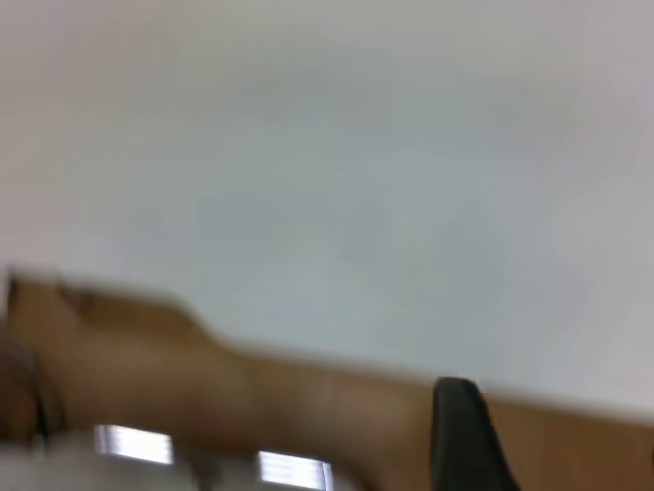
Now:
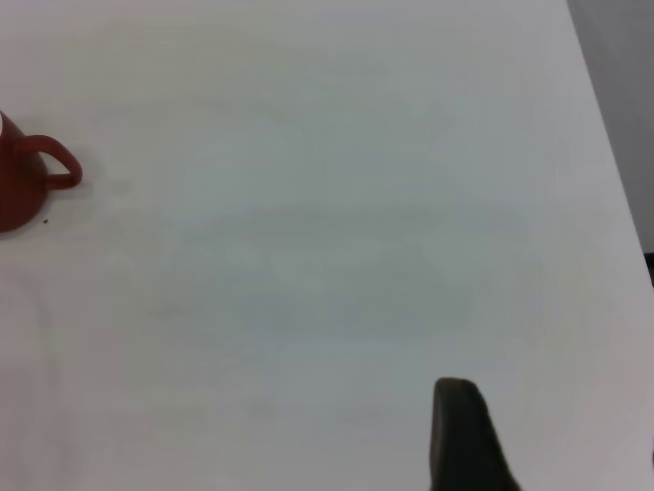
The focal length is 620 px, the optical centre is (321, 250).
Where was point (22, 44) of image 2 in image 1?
out of view
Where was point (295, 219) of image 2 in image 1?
[435, 26]
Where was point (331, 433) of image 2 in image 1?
[436, 270]
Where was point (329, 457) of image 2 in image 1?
[430, 294]
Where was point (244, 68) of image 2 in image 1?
out of view
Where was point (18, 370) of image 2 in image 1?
[132, 155]
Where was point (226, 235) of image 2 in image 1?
[353, 37]
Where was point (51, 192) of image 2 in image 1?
out of view
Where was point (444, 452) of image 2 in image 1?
on the gripper
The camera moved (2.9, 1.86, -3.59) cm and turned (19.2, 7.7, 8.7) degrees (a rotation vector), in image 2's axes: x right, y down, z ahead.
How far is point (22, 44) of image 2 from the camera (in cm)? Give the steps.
Same point in image 1: out of view, so can't triangulate
Depth ≈ 66.6 cm
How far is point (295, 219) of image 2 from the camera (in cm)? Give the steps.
Same point in image 1: (435, 26)
Lens distortion: small
Without the rotation = (435, 26) rotated by (-19.2, -7.7, -8.7) degrees = (328, 236)
Shift in x = 328 − 295 = 33 px
Pixels from centre = 328 − 321 = 7 px
Depth = (focal length × move right − pixels from centre × move ahead) ÷ shift = (620 × 2.9 − 7 × (-3.59)) ÷ 33 = (1798 − (-25.13)) ÷ 33 = 1823.13 ÷ 33 = 55.2 cm
